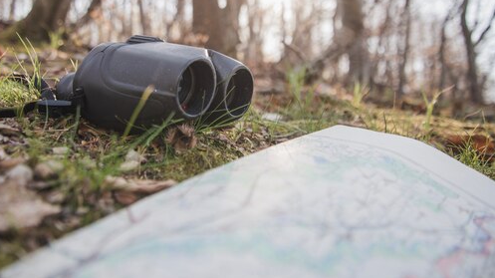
the binoculars seen at (159, 84) camera range = 326 mm
Euclidean distance the brown leaf seen at (1, 204) to the binocular neck strap seen at (38, 105) = 148 mm
depth to the brown leaf seen at (1, 204) = 241 mm
which nearer the spot at pixel (36, 232) or the binocular neck strap = the spot at pixel (36, 232)
the spot at pixel (144, 80) camera depth = 328 mm
the spot at pixel (132, 61) depth from viewpoint = 336 mm
depth to the spot at pixel (32, 175) = 274 mm
